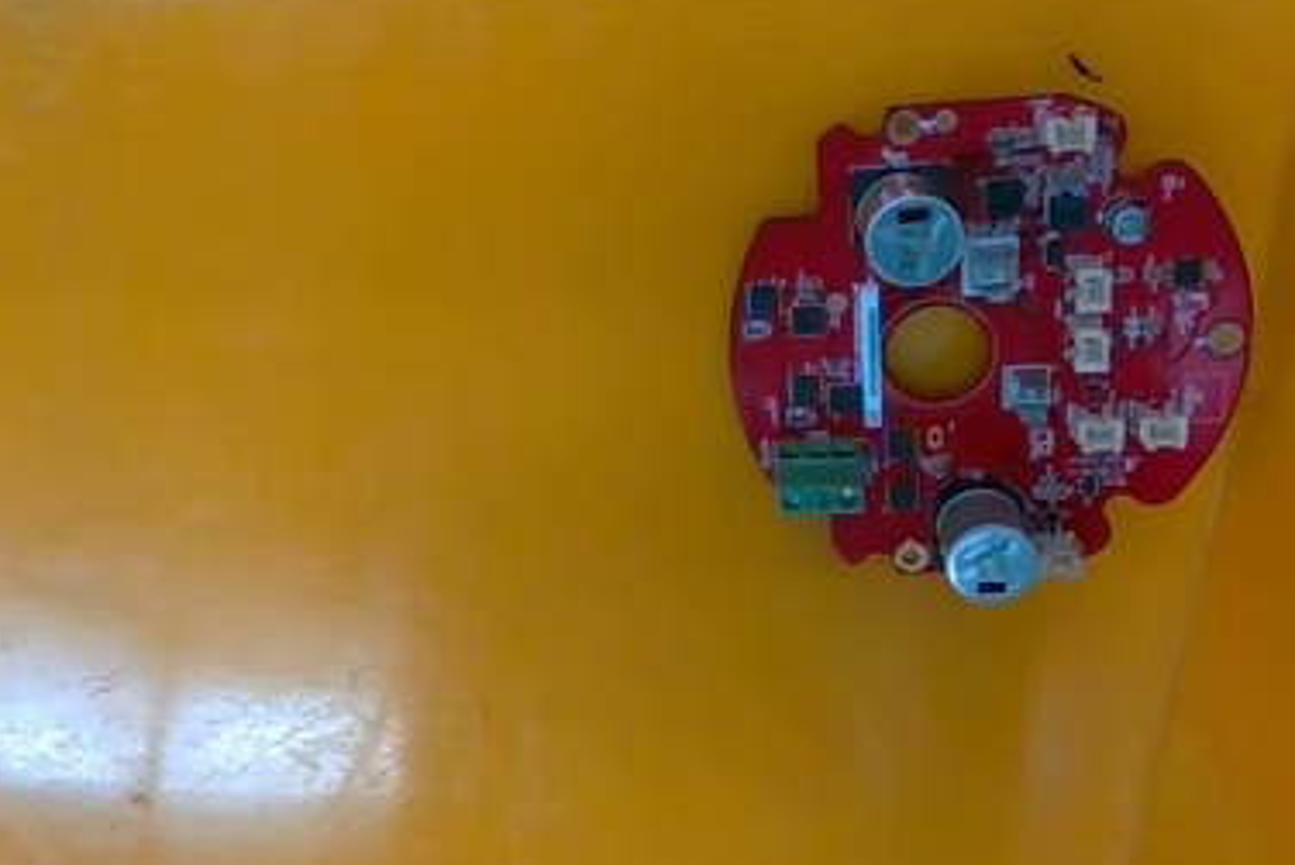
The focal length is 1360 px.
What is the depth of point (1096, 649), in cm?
27.6
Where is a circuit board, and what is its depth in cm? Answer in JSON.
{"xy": [1110, 329], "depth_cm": 23.6}
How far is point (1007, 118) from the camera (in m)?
0.229
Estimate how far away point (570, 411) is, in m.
0.255
